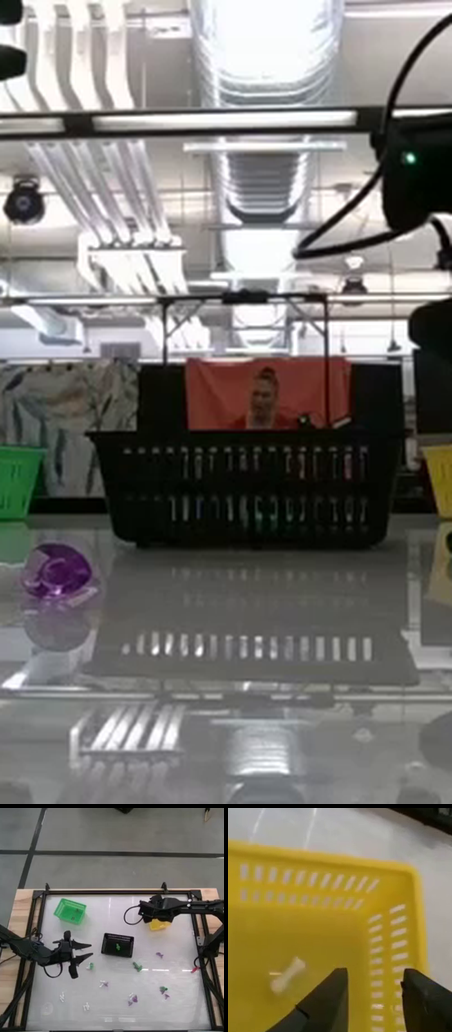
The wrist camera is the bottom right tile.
the yellow basket at pixel (244, 955) vs the point at (401, 822), which is further away
A. the point at (401, 822) B. the yellow basket at pixel (244, 955)
A.
Roughly how far is the point at (401, 822) from the yellow basket at pixel (244, 955) in the actual scene?
A. 0.083 m B. 0.044 m C. 0.157 m
C.
How far is the point at (297, 929) from where the picture was taken?
A. 0.019 m B. 0.090 m C. 0.042 m D. 0.195 m
D.
In this picture, how far from the camera is the point at (274, 824)?
A. 0.429 m B. 0.212 m
B.
Which of the two, the point at (408, 937) or the point at (242, 816), is further from the camera?
A. the point at (408, 937) B. the point at (242, 816)
B.
Checking: how far is the point at (286, 953) from my camera right now?
A. 0.414 m B. 0.190 m
B.
